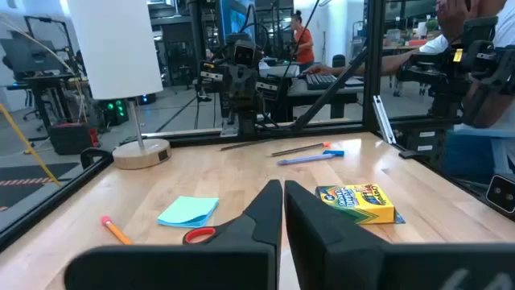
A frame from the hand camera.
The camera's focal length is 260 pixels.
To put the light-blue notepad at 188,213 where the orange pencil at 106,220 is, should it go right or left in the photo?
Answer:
left
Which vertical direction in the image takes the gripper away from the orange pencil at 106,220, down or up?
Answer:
up
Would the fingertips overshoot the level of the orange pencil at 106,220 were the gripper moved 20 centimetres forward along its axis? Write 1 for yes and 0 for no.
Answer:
0
